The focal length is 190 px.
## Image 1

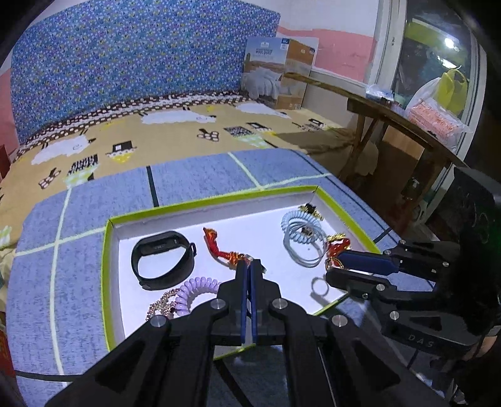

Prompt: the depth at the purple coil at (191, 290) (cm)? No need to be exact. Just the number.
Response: 14

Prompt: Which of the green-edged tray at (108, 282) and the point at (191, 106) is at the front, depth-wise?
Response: green-edged tray at (108, 282)

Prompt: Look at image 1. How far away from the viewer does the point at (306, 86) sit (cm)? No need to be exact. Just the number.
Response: 116

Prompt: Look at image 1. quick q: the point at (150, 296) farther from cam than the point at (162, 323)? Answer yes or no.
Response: Yes.

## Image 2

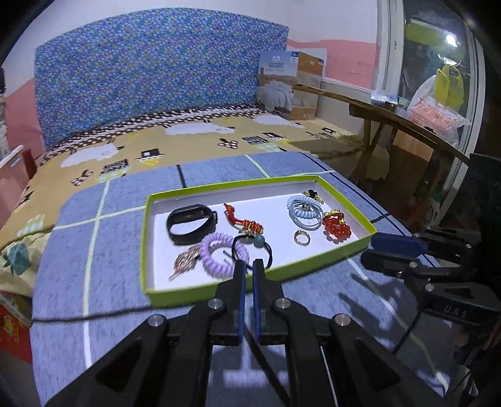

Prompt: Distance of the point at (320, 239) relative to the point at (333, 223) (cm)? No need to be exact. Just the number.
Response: 3

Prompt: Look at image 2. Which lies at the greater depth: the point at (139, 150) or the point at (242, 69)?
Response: point at (242, 69)

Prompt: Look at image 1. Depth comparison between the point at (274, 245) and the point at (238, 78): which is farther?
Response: point at (238, 78)

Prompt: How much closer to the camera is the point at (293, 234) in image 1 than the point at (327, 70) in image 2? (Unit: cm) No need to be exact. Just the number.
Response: 88

